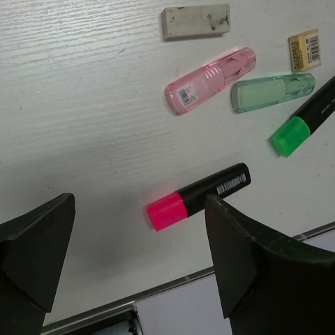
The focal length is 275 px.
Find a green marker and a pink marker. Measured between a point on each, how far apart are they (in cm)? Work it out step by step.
Green marker: pixel (272, 93), depth ~ 24.5 cm
Pink marker: pixel (211, 80), depth ~ 22.6 cm
Gap in the image plane ~ 6.0 cm
Depth gap = 24.5 - 22.6 = 1.9 cm
Straight-line distance = sqrt(gap in the image plane**2 + depth gap**2) = sqrt(6.0**2 + 1.9**2) = 6.3 cm
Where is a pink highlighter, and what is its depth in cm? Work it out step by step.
Pixel: (199, 196)
Opposite edges: (149, 220), (248, 170)
Span in the image = sqrt((248 - 149)**2 + (220 - 170)**2) = 111 px
Actual span ~ 10.7 cm
Distance from the camera = focal length * actual span / span in the image = 275 * 10.7 / 111 = 26.5 cm
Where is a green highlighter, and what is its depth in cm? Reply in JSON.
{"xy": [316, 112], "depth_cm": 26.1}
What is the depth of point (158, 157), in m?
0.24
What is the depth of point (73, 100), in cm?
21.4
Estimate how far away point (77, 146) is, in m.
0.22
